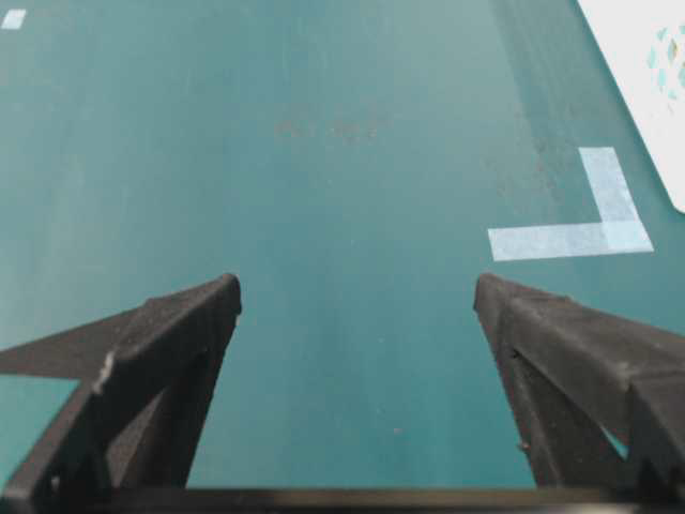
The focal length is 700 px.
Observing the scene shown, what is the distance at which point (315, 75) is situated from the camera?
1.239ft

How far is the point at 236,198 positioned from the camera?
325 millimetres

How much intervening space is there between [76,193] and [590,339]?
0.277 meters

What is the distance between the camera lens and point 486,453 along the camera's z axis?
0.839 feet

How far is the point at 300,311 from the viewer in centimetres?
29.0

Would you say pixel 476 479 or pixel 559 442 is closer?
pixel 559 442

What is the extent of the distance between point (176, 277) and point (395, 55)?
18.4cm

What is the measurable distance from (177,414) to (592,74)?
1.105 feet

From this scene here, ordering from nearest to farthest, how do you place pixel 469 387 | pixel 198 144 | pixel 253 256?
1. pixel 469 387
2. pixel 253 256
3. pixel 198 144

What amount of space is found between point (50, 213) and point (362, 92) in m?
0.168

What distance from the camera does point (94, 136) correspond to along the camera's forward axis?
347 mm

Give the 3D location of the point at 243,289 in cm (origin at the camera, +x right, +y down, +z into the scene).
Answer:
(-4.0, 1.0, 29.6)

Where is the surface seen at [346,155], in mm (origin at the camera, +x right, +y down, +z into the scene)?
(4, -55, 343)

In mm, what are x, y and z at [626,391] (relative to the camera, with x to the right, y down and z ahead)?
(36, 16, 87)

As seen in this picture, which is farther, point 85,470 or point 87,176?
point 87,176

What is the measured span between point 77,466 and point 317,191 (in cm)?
25.6

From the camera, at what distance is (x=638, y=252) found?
313mm

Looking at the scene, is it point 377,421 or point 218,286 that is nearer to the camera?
point 218,286

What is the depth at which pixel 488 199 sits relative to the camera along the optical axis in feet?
1.079

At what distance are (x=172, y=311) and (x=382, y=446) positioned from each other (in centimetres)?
15.4

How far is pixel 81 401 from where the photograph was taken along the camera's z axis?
0.083 m

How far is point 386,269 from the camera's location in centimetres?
30.4

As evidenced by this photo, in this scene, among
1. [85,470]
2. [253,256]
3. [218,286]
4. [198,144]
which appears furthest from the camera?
[198,144]
